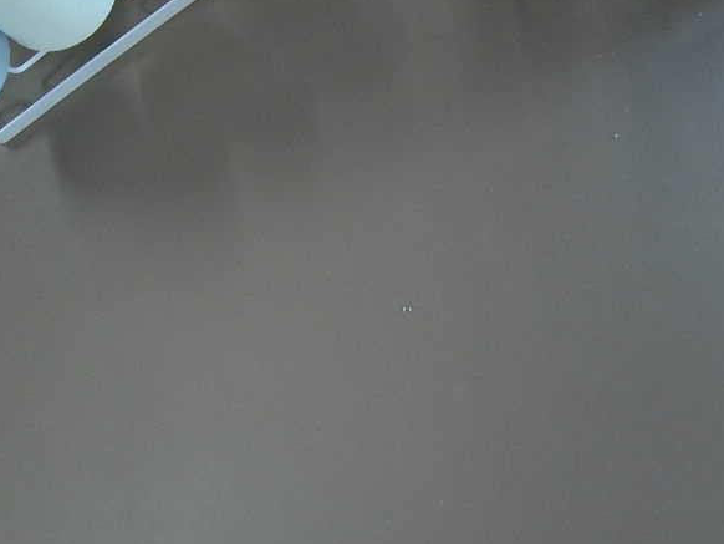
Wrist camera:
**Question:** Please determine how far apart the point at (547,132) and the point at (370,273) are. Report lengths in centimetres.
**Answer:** 14.6

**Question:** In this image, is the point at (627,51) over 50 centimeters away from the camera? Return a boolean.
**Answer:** False

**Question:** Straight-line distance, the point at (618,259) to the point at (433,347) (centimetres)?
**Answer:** 13.2

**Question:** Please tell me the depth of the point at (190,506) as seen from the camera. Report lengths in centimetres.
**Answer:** 39.4

